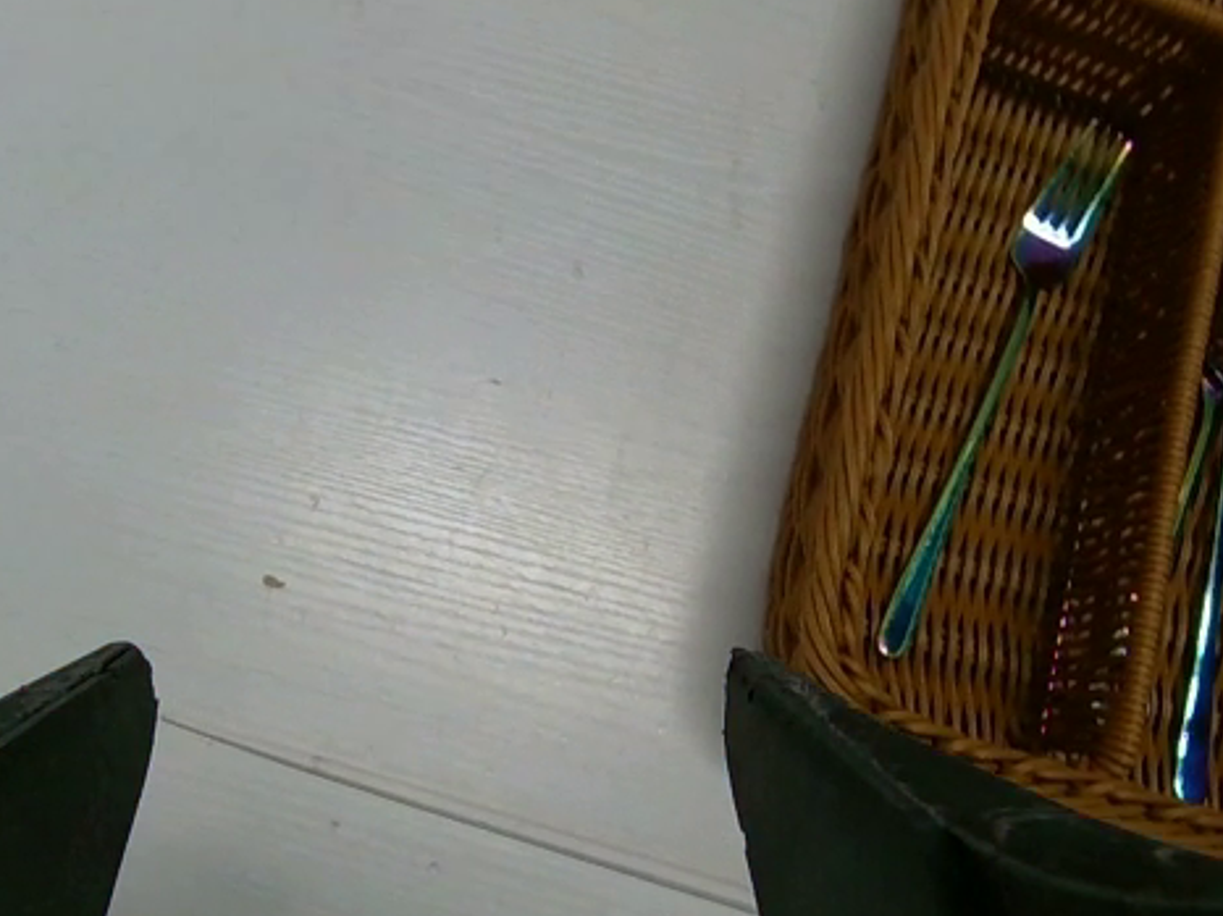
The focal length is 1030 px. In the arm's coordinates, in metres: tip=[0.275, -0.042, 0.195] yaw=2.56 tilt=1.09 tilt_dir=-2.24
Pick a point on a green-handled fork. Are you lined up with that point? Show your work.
Green-handled fork: at (1058, 224)
Going straight down, the gripper lands at: (371, 721)
Error right in the picture: about 0.245 m
Error up in the picture: about 0.179 m
Picture right, in the arm's axes = (cos(yaw), sin(yaw)) = (cos(2.56), sin(2.56)) = (-0.836, 0.549)
Picture up, in the arm's axes = (-sin(yaw), cos(yaw)) = (-0.549, -0.836)
Move = error right * picture right + error up * picture up = 0.245 * (-0.836, 0.549) + 0.179 * (-0.549, -0.836) = (-0.303, -0.015) m
Goal = tip + move = (0.275, -0.042) + (-0.303, -0.015) = (-0.028, -0.057) m
Distance to move = sqrt((-0.303)^2 + (-0.015)^2) = 0.303 m
Lined up (within 0.02 m)? 0.303 >= 0.02, so no
